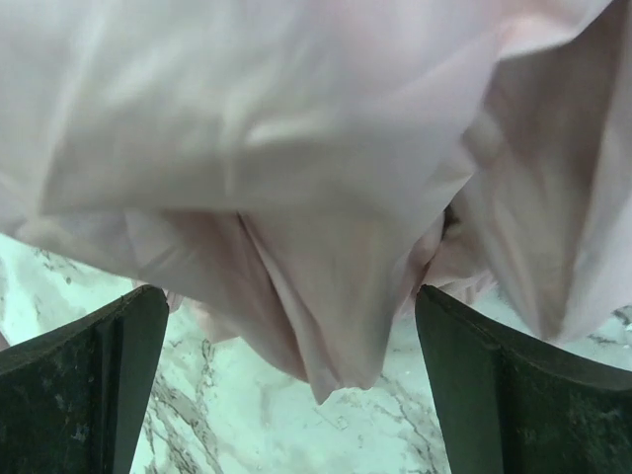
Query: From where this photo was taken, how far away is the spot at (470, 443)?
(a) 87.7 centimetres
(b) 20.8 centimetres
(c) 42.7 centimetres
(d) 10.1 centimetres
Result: d
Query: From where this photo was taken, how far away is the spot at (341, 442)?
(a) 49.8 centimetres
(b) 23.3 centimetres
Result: b
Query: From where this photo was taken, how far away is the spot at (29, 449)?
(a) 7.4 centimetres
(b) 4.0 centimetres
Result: a
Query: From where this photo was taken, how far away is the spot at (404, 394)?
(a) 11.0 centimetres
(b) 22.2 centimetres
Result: b
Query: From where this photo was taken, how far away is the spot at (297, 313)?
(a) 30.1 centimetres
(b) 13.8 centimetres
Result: b
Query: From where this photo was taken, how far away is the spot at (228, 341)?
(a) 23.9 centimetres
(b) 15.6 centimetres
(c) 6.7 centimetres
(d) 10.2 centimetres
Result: a
